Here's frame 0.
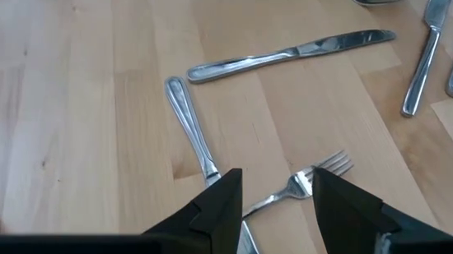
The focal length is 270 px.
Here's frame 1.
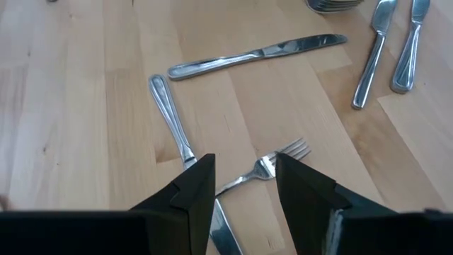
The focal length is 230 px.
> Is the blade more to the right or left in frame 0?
Right
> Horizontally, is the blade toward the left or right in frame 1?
Right
